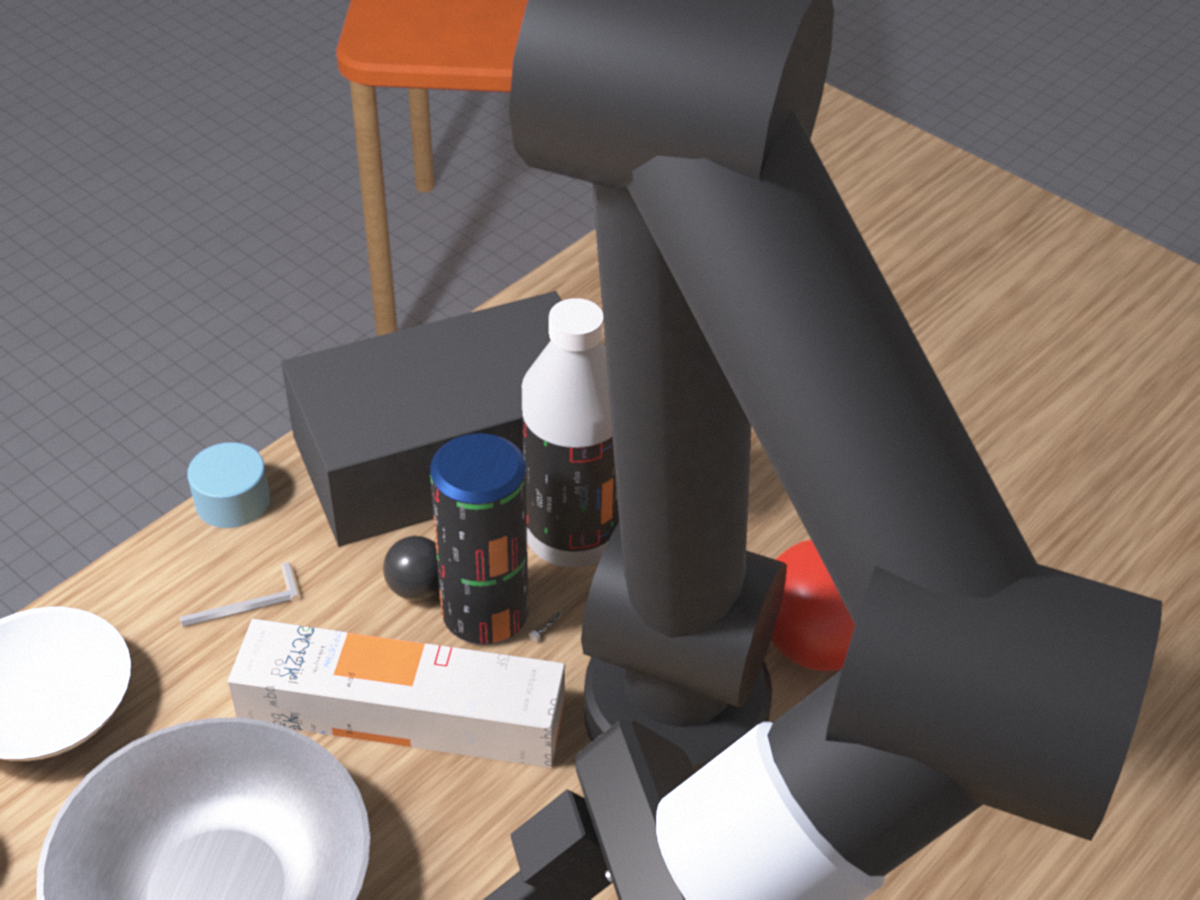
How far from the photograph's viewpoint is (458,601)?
953 millimetres

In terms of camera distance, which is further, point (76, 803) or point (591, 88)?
point (76, 803)

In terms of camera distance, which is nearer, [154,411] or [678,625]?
[678,625]

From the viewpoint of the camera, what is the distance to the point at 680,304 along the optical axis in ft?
2.012

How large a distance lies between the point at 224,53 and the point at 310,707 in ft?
6.408

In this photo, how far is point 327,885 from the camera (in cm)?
85.2

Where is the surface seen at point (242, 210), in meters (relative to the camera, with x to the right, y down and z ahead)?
(-0.517, -0.347, 2.361)

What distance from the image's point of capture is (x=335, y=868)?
2.807 ft

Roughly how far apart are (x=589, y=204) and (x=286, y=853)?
1.624m

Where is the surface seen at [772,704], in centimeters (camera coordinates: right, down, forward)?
(10.1, 14.9, 95.6)

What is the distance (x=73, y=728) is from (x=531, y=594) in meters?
0.279

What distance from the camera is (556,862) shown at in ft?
1.985

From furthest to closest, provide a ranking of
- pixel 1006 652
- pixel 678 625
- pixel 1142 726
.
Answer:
pixel 1142 726, pixel 678 625, pixel 1006 652

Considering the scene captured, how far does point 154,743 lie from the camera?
0.884m

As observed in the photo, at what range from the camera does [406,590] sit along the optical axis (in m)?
0.982

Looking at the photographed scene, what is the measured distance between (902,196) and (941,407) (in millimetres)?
807

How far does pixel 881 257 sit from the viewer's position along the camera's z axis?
1248 millimetres

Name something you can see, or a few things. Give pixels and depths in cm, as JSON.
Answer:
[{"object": "ball", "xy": [412, 568], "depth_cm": 97.7}, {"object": "cylinder", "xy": [229, 485], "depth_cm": 102.7}]
